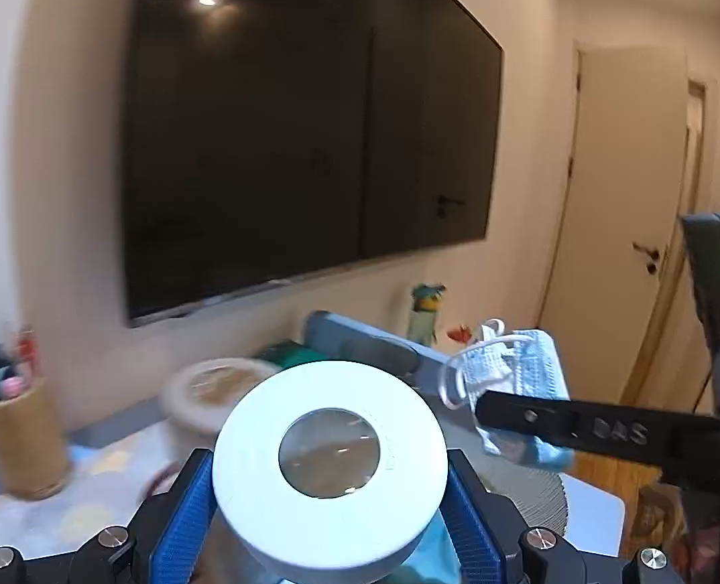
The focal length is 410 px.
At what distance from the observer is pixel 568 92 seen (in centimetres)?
185.9

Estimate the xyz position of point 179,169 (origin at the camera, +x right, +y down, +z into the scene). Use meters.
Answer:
(-0.161, -0.116, 0.340)

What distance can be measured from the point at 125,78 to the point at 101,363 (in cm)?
32.3

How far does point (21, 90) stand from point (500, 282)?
5.166 feet

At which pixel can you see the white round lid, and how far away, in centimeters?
[330,471], 10.2 centimeters

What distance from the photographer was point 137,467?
34.9cm

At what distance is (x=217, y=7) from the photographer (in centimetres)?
31.7

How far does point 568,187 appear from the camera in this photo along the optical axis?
218.4cm

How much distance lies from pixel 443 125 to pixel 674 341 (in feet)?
6.858

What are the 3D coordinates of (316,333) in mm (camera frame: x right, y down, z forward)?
(-71, 67, 658)

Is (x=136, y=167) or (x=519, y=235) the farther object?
(x=519, y=235)

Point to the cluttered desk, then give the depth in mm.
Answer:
(15, 518), 238 mm

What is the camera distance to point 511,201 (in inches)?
56.27

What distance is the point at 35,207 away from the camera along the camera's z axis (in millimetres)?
308

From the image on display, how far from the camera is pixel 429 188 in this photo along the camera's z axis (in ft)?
2.434

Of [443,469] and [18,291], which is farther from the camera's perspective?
[18,291]

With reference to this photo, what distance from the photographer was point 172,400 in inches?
6.67

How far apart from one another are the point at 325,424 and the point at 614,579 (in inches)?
3.24

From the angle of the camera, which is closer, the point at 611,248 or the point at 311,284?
the point at 311,284
